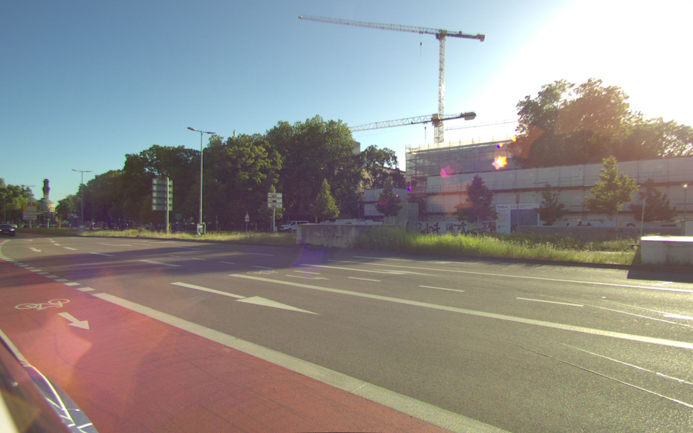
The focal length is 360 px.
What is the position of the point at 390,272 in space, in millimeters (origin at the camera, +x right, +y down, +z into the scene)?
(1340, 1517, 9738)

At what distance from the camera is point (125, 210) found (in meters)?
76.4

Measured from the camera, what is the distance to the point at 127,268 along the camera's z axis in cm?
1168

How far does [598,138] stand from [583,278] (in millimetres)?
51058

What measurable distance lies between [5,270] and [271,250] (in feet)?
31.4

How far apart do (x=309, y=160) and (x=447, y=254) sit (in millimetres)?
63388

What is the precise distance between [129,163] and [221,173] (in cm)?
3044

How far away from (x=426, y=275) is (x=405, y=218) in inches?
1417

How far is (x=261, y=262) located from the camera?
12.9 m

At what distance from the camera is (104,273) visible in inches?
418

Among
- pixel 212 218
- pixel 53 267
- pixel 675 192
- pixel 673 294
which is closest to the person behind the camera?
pixel 673 294

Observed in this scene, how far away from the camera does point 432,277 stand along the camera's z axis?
8.92 metres

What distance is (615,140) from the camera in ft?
166

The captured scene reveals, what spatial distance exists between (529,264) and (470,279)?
3634 mm

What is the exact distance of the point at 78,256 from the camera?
54.2ft

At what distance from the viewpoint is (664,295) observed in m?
6.45

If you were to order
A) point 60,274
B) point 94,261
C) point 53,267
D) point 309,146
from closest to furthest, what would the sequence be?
point 60,274, point 53,267, point 94,261, point 309,146

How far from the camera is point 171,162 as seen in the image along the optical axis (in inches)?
2923

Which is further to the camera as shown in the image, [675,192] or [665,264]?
[675,192]

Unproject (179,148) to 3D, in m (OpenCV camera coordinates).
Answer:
(-34.50, -13.80, 76.78)

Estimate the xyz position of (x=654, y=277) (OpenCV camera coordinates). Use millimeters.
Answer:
(7231, 1391, 8300)

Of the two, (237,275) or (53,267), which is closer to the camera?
(237,275)

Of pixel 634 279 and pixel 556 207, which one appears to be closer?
pixel 634 279
